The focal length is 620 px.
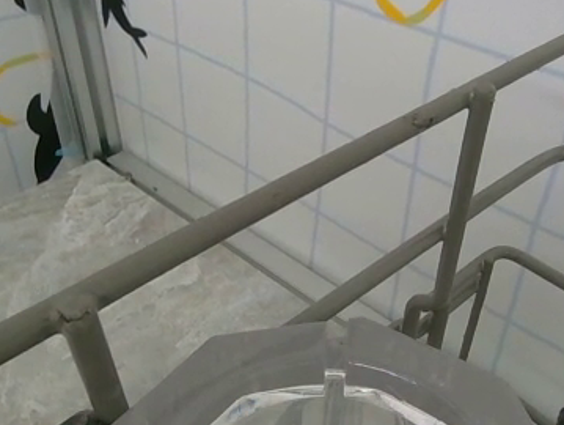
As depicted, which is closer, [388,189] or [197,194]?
[388,189]

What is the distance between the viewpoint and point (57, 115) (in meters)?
0.577

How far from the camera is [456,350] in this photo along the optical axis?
0.389 m

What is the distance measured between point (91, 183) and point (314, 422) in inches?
18.59

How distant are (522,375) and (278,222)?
8.12 inches

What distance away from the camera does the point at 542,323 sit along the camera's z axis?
336 mm

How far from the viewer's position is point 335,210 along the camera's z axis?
422mm

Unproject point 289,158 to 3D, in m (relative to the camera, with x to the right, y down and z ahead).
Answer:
(0.006, -0.038, 0.431)

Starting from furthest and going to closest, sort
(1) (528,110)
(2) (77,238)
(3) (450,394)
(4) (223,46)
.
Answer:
(2) (77,238) > (4) (223,46) > (1) (528,110) > (3) (450,394)

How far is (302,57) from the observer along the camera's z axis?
37.9 centimetres

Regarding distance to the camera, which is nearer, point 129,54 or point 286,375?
point 286,375

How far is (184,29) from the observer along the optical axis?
1.483 ft

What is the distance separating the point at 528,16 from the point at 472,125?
17.2 centimetres

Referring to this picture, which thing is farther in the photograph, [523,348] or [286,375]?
[523,348]

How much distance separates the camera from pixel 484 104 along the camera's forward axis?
12.3 cm

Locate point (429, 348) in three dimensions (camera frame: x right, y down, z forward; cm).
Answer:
(2.3, 2.1, 9.3)

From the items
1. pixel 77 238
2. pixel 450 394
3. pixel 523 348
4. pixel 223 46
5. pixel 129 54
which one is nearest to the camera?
pixel 450 394

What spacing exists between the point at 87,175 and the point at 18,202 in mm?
60

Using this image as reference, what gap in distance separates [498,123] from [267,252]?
22.1 cm

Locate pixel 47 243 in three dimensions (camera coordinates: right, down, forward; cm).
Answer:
(-17.4, 2.3, 46.7)

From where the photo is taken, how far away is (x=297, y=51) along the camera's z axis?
0.380 m

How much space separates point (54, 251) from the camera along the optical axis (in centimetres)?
45.9
